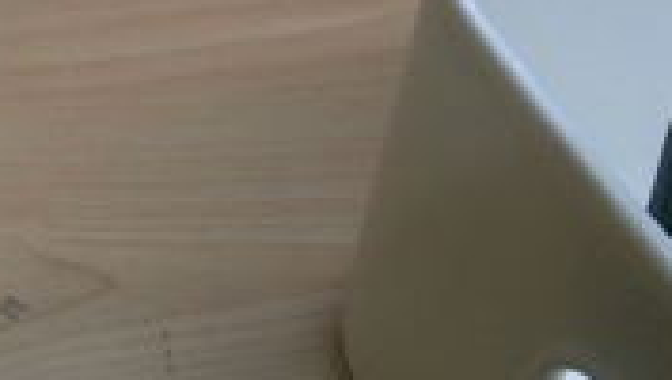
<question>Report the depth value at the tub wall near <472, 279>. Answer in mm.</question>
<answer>Around 109 millimeters.</answer>
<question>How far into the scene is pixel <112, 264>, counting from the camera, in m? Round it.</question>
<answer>About 0.18 meters from the camera.</answer>
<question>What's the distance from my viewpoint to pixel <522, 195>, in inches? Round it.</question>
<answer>About 4 inches from the camera.</answer>
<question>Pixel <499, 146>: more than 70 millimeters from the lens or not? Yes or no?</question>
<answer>yes</answer>
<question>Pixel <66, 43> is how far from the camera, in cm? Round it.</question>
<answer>Its depth is about 21 centimeters.</answer>
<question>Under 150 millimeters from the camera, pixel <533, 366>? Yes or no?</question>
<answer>yes</answer>
